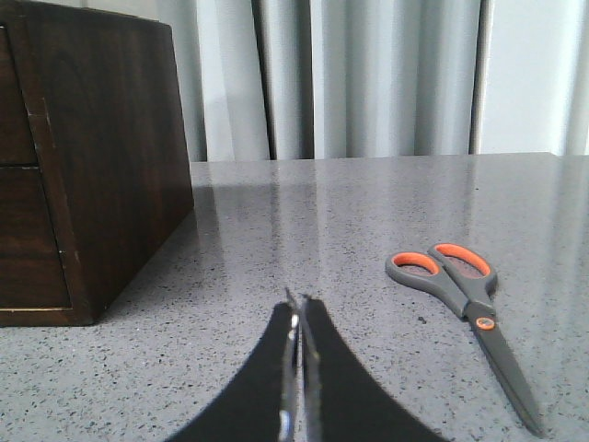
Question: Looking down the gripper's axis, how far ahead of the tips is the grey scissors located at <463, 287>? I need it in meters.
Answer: 0.181 m

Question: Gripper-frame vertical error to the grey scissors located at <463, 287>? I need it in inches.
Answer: Down by 3.6 in

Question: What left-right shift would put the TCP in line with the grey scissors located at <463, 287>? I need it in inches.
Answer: Right by 4.7 in

